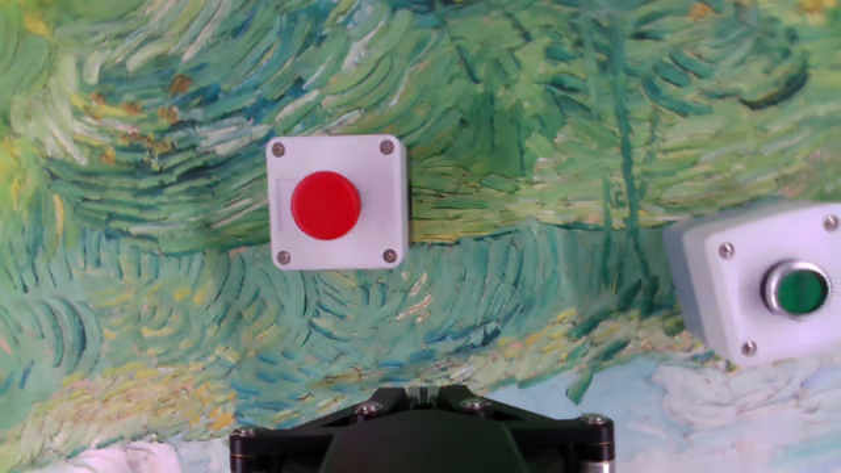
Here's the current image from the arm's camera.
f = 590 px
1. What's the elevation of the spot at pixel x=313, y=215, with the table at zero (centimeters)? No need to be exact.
9 cm
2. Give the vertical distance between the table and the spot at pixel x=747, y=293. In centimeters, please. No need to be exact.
7 cm
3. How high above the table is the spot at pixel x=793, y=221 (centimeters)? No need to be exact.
7 cm
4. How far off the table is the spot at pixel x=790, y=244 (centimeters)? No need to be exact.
7 cm
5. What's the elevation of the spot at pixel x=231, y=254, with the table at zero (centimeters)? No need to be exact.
0 cm
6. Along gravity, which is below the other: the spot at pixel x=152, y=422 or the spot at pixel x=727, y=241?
the spot at pixel x=152, y=422
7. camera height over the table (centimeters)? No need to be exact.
38 cm
